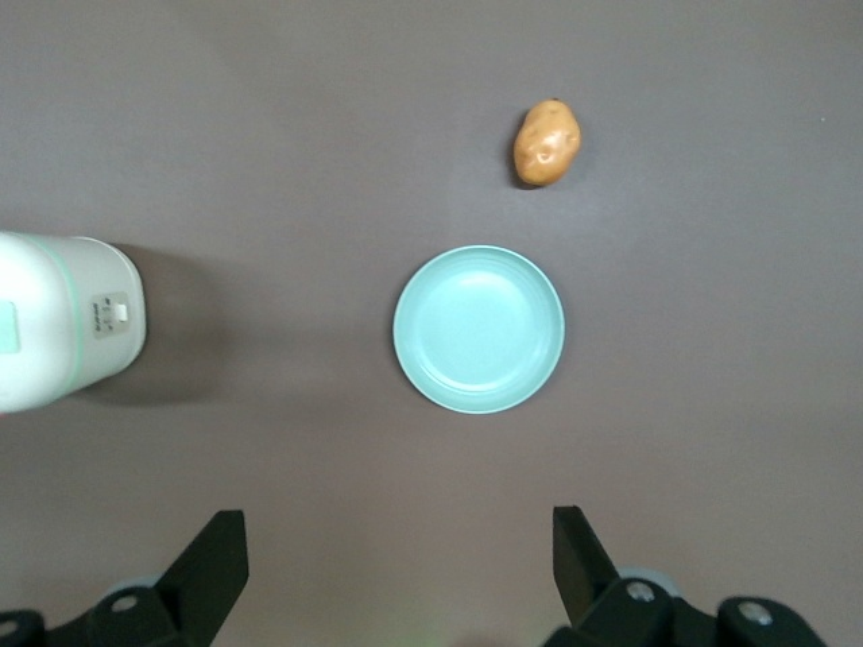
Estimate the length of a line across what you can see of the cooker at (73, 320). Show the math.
Actual size ≈ 15.3 cm
Edge pixels: (73, 237), (73, 391)
Size in the image = 391 - 237 = 154 px
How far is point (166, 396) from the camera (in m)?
0.63
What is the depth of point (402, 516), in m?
0.66
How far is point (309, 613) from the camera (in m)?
0.67
